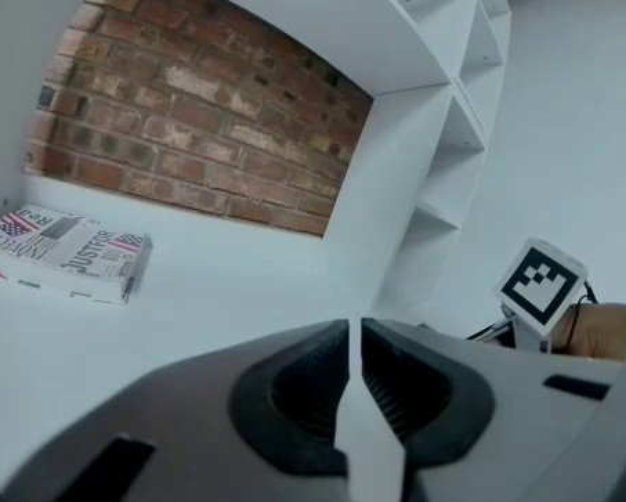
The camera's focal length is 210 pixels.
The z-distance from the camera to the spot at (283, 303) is 0.370 metres.
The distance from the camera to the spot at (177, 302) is 0.277 metres.
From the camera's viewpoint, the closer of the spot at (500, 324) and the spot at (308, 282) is the spot at (500, 324).
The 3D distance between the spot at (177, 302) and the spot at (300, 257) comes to 0.320 metres.
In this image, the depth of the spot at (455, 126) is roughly 0.387 metres.
